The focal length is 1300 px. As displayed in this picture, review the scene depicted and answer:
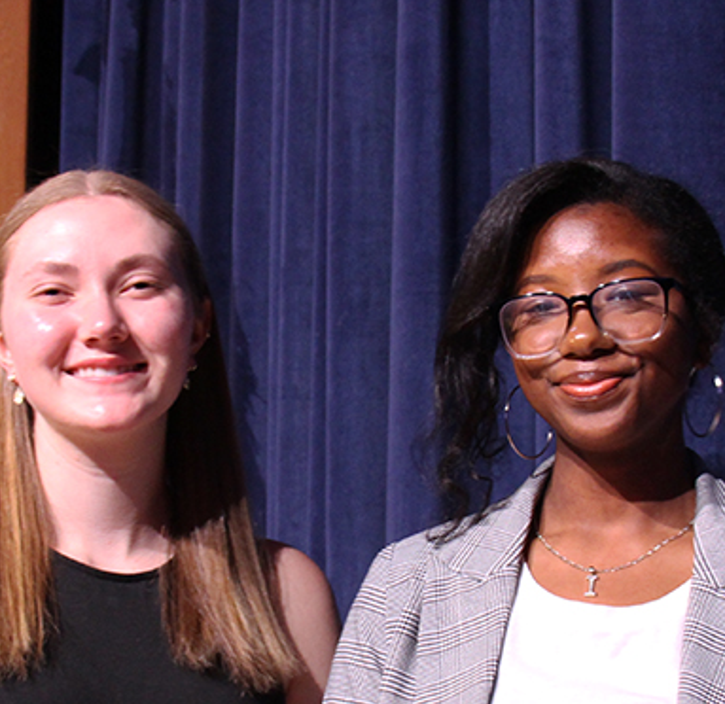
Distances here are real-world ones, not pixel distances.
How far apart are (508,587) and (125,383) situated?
1.43 ft

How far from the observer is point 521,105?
188cm

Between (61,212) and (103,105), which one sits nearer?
(61,212)

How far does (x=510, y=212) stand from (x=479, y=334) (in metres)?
0.13

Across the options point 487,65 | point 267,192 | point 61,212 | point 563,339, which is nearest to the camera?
point 563,339

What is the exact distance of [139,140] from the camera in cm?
275

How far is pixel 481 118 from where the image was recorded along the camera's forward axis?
1.96 meters

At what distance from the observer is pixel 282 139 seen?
2270 millimetres

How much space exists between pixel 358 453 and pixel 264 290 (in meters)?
0.51

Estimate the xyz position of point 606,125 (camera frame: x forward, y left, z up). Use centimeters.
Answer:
(178, -32, 29)

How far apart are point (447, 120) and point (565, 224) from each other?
2.31ft

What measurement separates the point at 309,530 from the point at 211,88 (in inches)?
37.4

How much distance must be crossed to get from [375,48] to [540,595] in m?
1.14

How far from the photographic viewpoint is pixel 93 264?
1.36 m

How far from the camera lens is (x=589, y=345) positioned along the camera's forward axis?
1.17 m

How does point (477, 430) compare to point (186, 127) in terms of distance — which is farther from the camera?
point (186, 127)

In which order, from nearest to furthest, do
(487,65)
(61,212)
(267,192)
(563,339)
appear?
(563,339), (61,212), (487,65), (267,192)

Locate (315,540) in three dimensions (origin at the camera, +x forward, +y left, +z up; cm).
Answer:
(208, 8, -30)

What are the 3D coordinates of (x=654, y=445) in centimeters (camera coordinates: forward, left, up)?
(123, -27, -9)

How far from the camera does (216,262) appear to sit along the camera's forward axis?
98.9 inches

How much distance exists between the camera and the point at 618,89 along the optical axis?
1.62m

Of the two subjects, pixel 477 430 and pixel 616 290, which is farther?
pixel 477 430

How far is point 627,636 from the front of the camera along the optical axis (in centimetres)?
112
